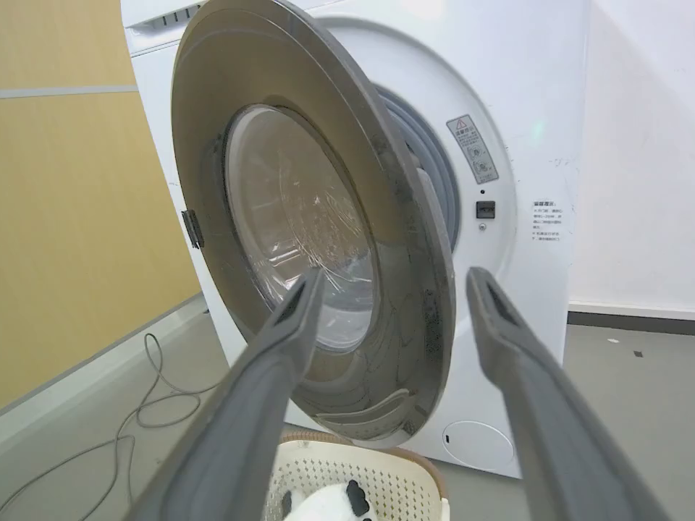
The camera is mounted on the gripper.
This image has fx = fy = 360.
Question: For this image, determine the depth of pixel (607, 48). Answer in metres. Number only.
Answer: 0.658

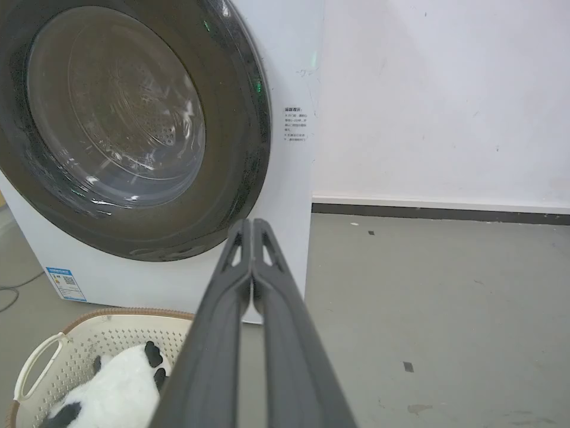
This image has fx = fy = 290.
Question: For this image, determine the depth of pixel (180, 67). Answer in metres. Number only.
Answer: 0.397

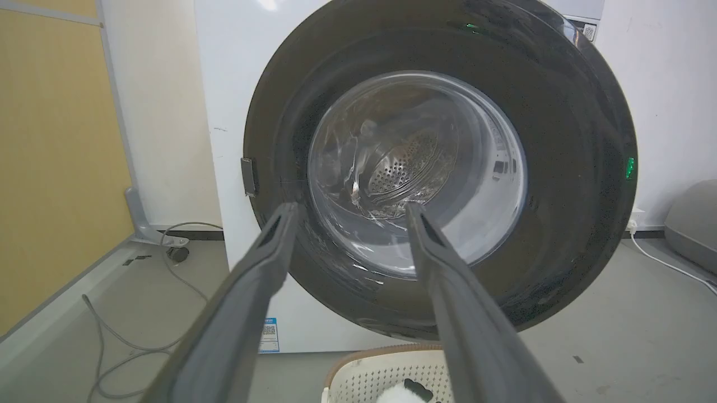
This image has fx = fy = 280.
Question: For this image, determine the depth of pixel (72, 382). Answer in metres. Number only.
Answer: 0.573

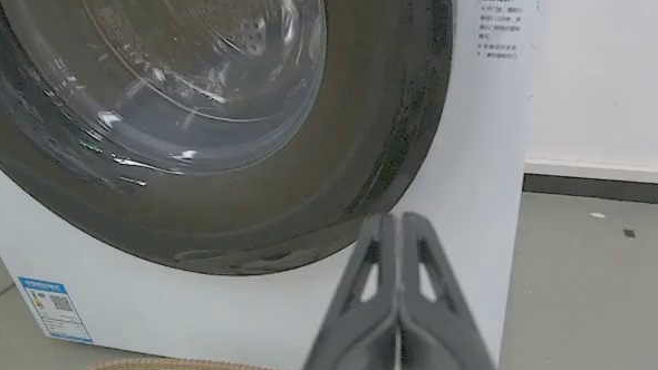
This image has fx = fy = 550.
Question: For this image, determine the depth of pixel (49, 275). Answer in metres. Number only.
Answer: 0.718

